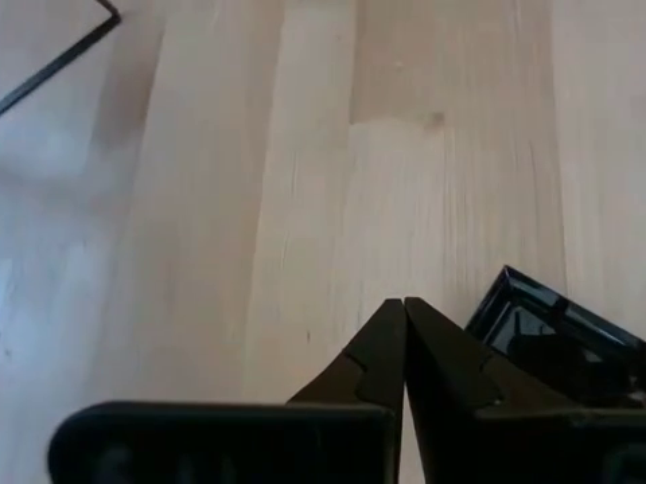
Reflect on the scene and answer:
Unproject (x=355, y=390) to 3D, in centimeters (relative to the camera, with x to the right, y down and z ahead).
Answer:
(0.5, 2.1, 6.2)

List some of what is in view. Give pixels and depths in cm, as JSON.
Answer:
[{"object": "table", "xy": [631, 229], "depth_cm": 15.2}]

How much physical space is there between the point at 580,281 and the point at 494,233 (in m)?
0.04

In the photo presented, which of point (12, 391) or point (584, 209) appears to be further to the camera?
point (12, 391)

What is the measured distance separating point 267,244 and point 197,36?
15.6 cm

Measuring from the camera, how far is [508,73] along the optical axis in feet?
0.62

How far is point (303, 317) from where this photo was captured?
0.662 ft

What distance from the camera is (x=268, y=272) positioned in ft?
0.71

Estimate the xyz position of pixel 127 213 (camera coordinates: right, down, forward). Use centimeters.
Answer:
(-11.6, -1.7, 26.7)

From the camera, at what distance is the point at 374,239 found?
0.644 feet

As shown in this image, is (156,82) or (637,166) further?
(156,82)

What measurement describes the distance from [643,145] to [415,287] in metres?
0.10

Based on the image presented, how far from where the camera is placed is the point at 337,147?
218 millimetres

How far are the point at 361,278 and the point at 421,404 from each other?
0.12 m

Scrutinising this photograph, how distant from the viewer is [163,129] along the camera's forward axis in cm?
27.4

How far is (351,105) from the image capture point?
8.69 inches

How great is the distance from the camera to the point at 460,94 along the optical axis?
196 millimetres

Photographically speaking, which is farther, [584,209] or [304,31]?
[304,31]
